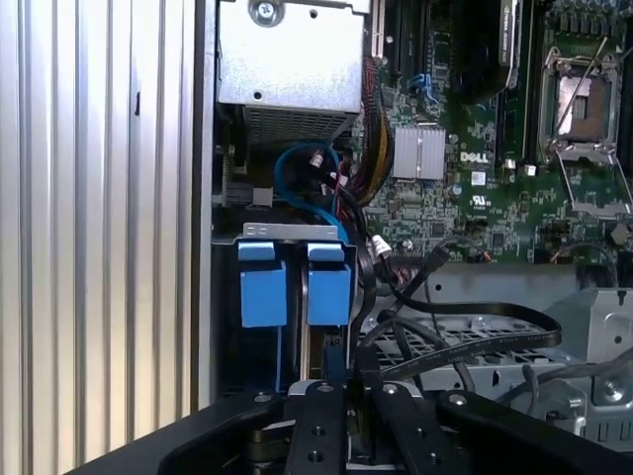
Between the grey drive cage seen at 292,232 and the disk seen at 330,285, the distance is 1.2 in.
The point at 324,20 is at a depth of 6.6 in.
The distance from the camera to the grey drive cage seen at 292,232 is 7.1 in.
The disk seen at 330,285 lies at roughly 7.2 in from the camera.
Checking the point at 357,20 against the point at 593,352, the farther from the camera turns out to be the point at 593,352.
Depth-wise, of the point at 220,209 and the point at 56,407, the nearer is the point at 220,209.
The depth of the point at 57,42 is 11.8 in.
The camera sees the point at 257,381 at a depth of 11.2 in.
